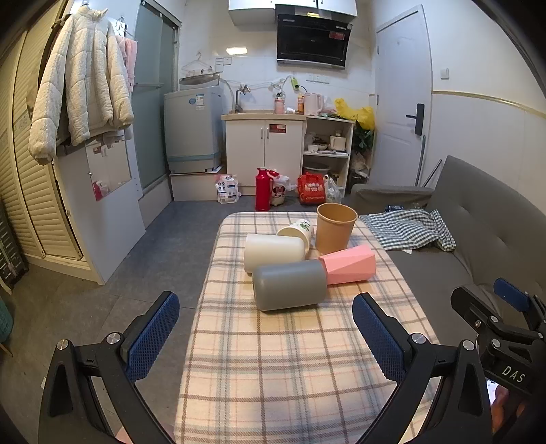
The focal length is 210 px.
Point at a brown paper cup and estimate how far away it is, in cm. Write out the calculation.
Location: (334, 227)
Endpoints: (316, 228), (352, 230)
Apparent size = sqrt((352 - 316)^2 + (230 - 228)^2) = 36 px
Actual size: about 7.4 cm
Depth = focal length * actual size / apparent size = 210 * 7.4 / 36 = 43.2 cm
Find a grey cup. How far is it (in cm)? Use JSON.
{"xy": [290, 285], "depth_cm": 28.6}
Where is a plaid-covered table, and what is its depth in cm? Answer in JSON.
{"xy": [273, 359], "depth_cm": 24.3}
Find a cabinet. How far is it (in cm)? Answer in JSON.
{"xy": [264, 150], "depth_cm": 180.6}
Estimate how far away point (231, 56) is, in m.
1.61
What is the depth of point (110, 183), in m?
1.00
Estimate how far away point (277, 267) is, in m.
0.30
